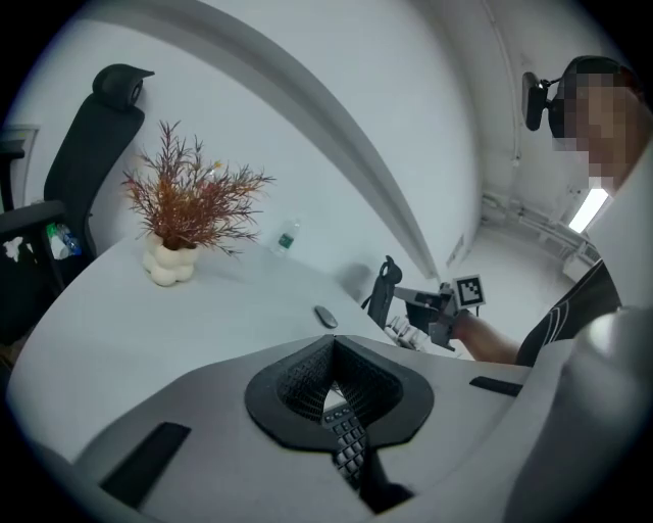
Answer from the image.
### Distance from camera to pixel (309, 186): does it exceed 1000 mm?
no

### Looking at this photo, would you say pixel (405, 357) is nearer to the camera than pixel (458, 276)?
yes

### Distance from pixel (309, 186) to pixel (248, 301)? Answer in mm. Roughly is fine.
629 mm

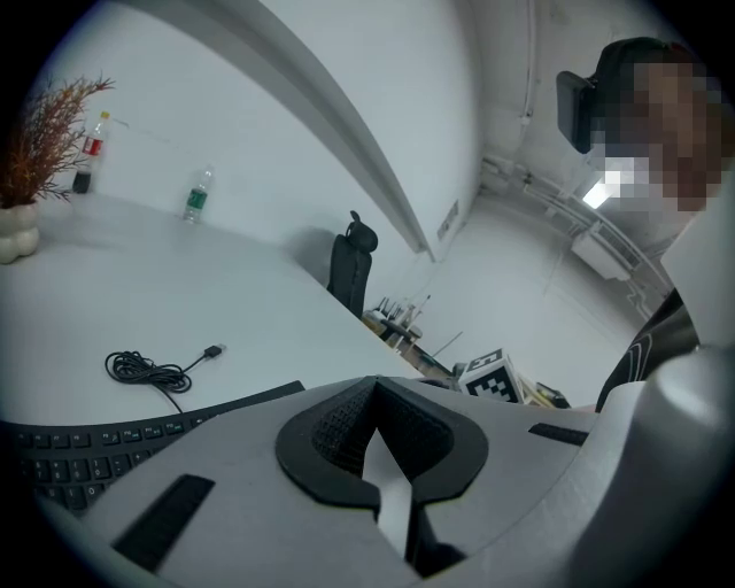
### Distance from camera to pixel (258, 188): does it exceed 300 mm?
yes

### Looking at this photo, would you say pixel (332, 240) is nearer to the camera than pixel (217, 307)?
no

### Distance from pixel (332, 240) to pixel (341, 204)? Answer in mm. Roughly is fine.
240 mm

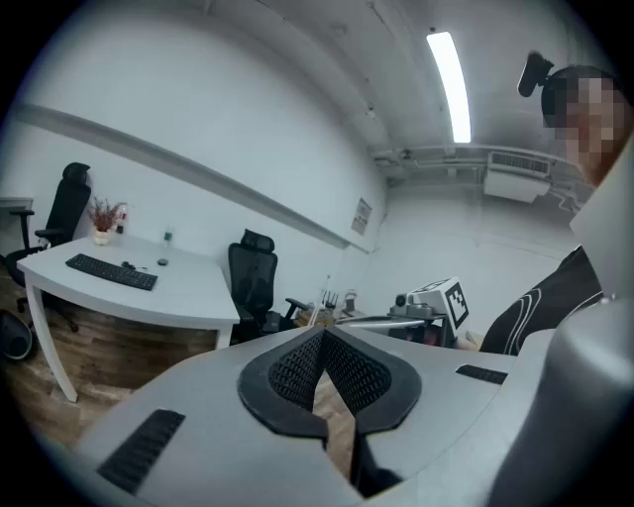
### Distance from camera to pixel (415, 280): does it exceed 3000 mm?
no

### Looking at this photo, would you say pixel (326, 361) is nearer to the camera than pixel (189, 236)?
yes

### Distance from pixel (353, 195) to pixel (415, 280)? Answer in mm. Roughly is fine.
1690 mm

